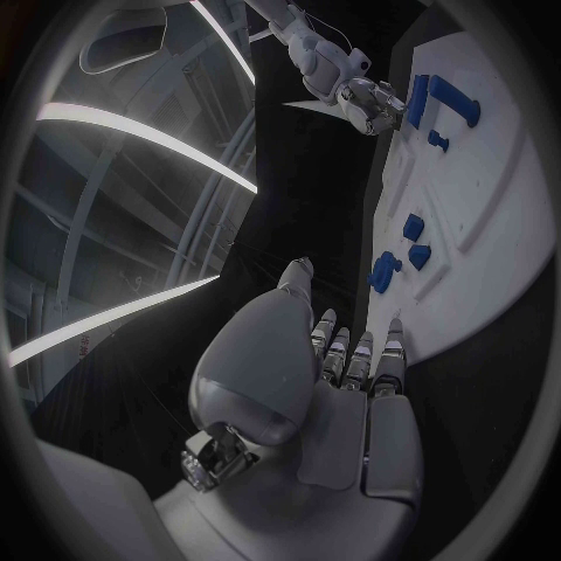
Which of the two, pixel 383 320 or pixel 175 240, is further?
pixel 175 240

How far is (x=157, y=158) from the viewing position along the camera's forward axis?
1.430m

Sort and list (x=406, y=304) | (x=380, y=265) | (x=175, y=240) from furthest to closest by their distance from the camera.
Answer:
(x=175, y=240), (x=380, y=265), (x=406, y=304)

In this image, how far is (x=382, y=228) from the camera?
232mm

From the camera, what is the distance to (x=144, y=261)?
1644mm

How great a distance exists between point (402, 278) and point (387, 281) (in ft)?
0.102

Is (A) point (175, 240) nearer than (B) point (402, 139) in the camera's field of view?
No

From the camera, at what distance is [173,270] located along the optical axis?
5.971 feet

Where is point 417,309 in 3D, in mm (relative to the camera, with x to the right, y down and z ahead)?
(108, 18, 98)

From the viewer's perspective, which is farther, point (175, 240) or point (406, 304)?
point (175, 240)

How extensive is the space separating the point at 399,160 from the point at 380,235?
0.106 m

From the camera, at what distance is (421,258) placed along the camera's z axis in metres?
0.091

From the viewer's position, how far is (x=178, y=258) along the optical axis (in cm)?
183.1

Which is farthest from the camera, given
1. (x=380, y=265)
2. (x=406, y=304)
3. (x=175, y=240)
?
(x=175, y=240)

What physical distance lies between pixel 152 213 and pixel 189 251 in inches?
25.87

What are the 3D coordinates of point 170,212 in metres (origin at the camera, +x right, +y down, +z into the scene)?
(-1.578, -0.778, 1.823)

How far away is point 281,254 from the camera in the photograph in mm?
1364

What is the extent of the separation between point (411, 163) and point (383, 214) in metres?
0.107

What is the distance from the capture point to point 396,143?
0.578ft

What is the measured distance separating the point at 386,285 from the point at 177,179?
8.422ft

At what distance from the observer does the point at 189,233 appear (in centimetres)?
188.1

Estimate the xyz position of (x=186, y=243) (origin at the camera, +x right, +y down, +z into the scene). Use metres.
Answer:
(-1.283, -0.402, 1.874)

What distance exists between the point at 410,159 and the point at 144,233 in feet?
8.020
